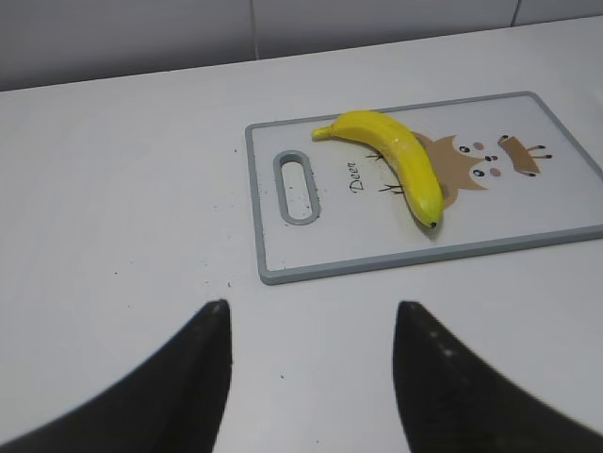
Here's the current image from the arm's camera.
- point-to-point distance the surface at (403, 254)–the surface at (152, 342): 9.0 inches
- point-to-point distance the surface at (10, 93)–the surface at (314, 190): 18.0 inches
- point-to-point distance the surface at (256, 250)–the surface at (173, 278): 3.1 inches
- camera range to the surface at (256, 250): 17.1 inches
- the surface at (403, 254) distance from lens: 16.7 inches
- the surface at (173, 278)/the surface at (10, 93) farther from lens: The surface at (10, 93)
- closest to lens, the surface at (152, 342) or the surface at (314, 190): The surface at (152, 342)
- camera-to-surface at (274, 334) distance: 15.0 inches
